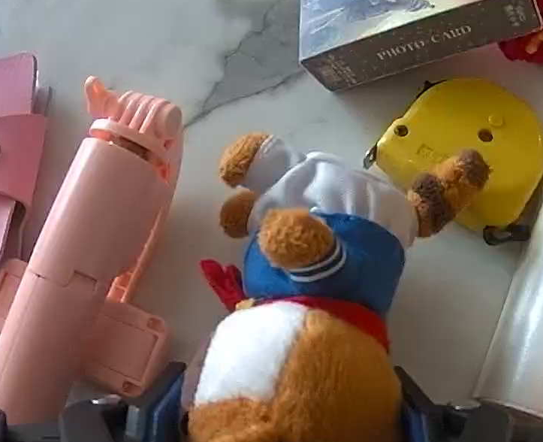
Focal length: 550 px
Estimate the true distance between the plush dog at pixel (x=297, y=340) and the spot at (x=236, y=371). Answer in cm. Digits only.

1.3

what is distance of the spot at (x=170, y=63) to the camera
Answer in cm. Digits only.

23.3

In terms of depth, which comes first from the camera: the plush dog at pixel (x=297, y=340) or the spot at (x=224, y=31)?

plush dog at pixel (x=297, y=340)

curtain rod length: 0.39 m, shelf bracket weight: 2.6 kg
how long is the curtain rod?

the curtain rod is 0.39 m long.

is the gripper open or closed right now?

it's partly open, with its jaws on either side of the plush toy.

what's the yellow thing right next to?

the plush toy's arm

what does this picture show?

a brown and white plush toy in a blue and white outfit is at the bottom of a marble-look surface, with a pink gadget, a yellow tape measure and a photo card box around it.

